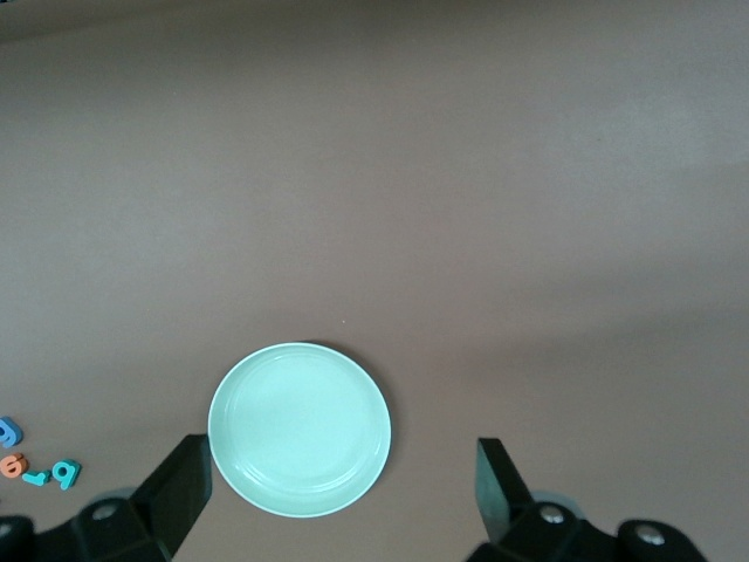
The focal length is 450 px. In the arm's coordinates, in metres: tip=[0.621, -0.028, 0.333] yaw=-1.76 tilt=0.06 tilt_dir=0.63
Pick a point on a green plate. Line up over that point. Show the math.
Green plate: at (299, 427)
Where the gripper would land: (378, 314)
Error right in the image ≈ -0.091 m
Error up in the image ≈ -0.128 m
Image right, in the arm's axes = (cos(yaw), sin(yaw)) = (cos(-1.76), sin(-1.76)) = (-0.188, -0.982)
Image up, in the arm's axes = (-sin(yaw), cos(yaw)) = (0.982, -0.188)
Move = error right · image right + error up · image up = -0.091 · (-0.188, -0.982) + (-0.128) · (0.982, -0.188) = (-0.109, 0.113) m
Goal = tip + move = (0.621, -0.028) + (-0.109, 0.113) = (0.512, 0.085) m
Distance to move = √((-0.109)² + 0.113²) = 0.157 m
Lined up already (within 0.02 m)? 0.157 ≥ 0.02, so no
